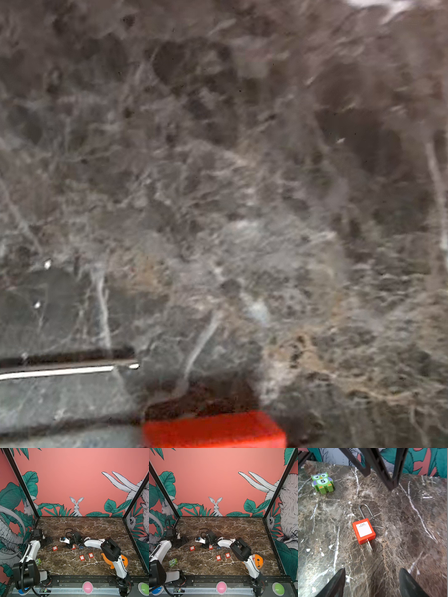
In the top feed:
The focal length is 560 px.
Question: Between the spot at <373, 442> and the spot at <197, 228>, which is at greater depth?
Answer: the spot at <373, 442>

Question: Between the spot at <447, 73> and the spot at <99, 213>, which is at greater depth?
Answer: the spot at <447, 73>

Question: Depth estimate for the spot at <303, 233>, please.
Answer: 207 mm

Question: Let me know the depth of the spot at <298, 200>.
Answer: 205 mm

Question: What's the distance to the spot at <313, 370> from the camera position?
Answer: 214 mm

